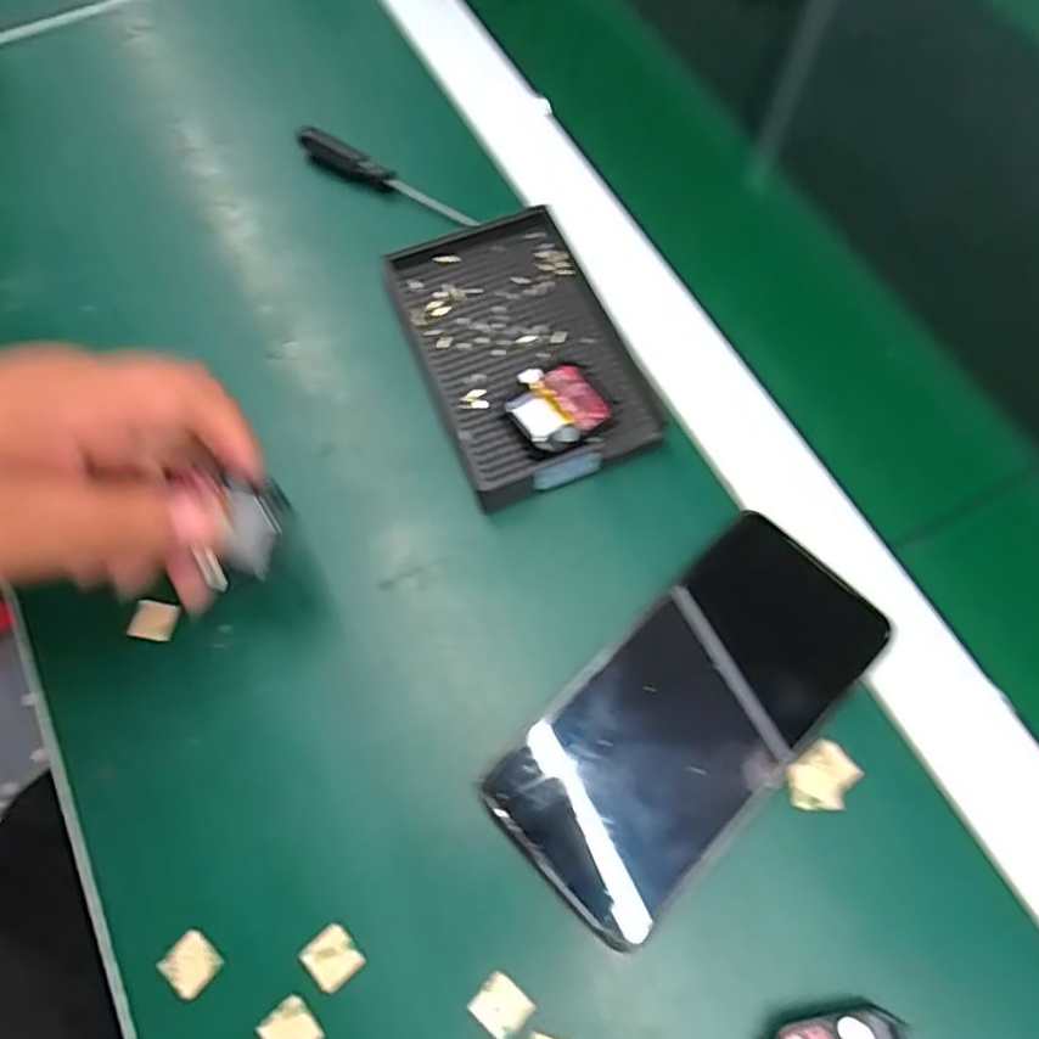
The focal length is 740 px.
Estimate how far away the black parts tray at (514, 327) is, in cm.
34.6
